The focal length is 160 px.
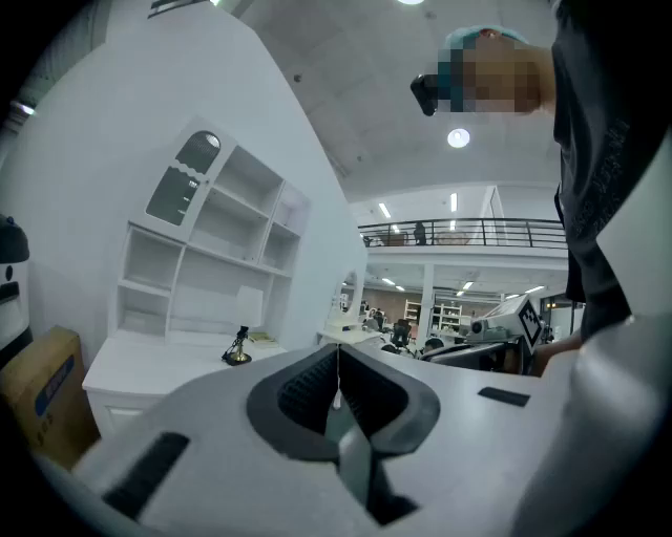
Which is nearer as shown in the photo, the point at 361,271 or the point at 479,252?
the point at 361,271

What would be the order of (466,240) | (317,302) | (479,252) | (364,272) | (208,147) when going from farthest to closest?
(466,240), (479,252), (364,272), (317,302), (208,147)

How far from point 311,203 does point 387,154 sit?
4.666 m

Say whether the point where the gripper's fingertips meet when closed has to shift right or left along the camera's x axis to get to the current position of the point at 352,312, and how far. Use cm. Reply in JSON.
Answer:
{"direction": "right", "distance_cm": 22.4}

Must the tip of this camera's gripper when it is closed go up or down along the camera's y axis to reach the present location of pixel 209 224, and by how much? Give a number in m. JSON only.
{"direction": "up", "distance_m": 0.323}

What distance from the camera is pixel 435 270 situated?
4000 millimetres

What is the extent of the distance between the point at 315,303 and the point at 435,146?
17.212 ft

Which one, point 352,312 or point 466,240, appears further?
point 466,240

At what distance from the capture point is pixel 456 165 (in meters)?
3.666

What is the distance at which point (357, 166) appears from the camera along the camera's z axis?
5.037 meters

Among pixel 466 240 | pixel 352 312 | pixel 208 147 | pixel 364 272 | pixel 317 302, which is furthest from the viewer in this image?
pixel 466 240

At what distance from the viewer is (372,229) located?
17.371 feet

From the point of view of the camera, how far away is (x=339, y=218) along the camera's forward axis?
2017 millimetres

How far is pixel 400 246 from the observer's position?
4274mm

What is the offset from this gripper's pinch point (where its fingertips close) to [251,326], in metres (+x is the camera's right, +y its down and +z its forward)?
(-0.397, 0.215, 0.537)

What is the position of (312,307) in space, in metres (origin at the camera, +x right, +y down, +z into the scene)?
(-0.261, 0.426, 1.639)

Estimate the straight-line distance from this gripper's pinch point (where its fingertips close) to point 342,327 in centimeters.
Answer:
190.5

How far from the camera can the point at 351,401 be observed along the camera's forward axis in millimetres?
85

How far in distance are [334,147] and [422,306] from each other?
17.421 feet

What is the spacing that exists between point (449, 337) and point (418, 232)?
3.064m

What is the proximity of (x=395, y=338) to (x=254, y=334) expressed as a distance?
4212mm

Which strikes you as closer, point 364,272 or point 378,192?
point 364,272

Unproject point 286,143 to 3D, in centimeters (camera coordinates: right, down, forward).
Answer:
(-48.1, -118.0, 123.6)

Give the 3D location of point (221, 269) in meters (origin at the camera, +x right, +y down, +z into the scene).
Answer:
(-0.767, 0.009, 0.916)

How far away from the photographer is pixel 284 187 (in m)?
1.015

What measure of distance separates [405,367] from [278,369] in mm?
64

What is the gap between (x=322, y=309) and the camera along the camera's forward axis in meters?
1.794
